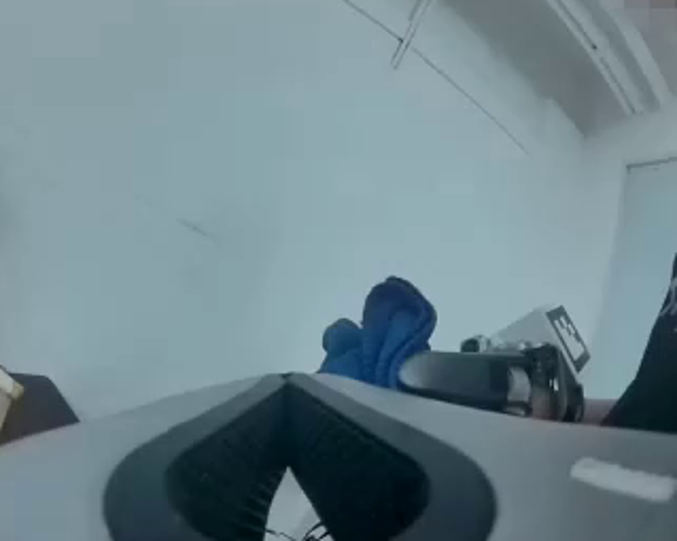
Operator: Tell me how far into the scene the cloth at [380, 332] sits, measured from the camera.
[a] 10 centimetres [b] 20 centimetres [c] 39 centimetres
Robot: [b] 20 centimetres
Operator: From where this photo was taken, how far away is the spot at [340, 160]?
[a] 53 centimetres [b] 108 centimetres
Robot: [b] 108 centimetres
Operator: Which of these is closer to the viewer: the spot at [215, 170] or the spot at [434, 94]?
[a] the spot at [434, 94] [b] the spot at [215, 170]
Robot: [b] the spot at [215, 170]
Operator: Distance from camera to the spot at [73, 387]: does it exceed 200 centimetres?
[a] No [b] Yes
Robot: [a] No
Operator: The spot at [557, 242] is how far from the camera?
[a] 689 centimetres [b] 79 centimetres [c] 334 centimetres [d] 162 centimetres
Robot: [d] 162 centimetres
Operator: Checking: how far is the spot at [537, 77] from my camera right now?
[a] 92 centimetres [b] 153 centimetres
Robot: [b] 153 centimetres
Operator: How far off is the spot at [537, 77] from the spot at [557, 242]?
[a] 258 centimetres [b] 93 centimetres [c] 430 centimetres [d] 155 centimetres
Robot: [b] 93 centimetres
